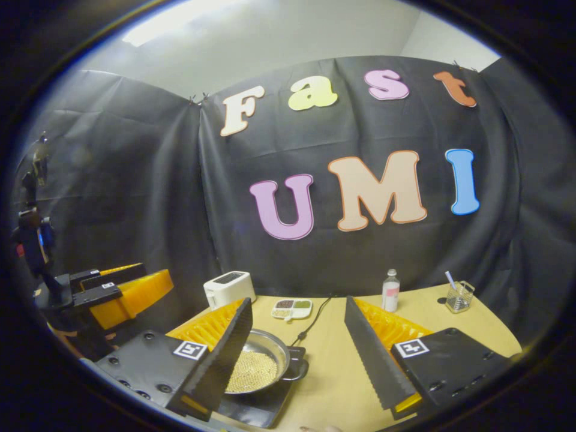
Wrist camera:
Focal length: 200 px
Which is at a greater distance from the camera, pixel <362, 87> or the pot?
Pixel <362, 87>
Point to a white toaster.
<228, 289>
Find a wooden table. Give the pixel, then the depth in centimetres.
<442, 317>, 40 cm
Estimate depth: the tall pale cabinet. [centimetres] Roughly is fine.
Tall pale cabinet not found
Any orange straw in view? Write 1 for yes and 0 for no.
0
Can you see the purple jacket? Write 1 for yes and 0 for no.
0
Which is nearest the camera out of pixel <242, 234> and pixel <292, 348>?
Pixel <292, 348>
